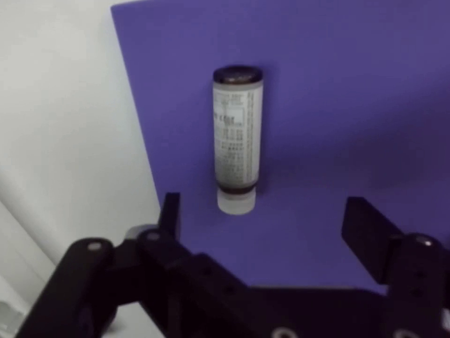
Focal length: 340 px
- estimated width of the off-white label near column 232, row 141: 23mm
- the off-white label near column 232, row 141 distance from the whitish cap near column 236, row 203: 39mm
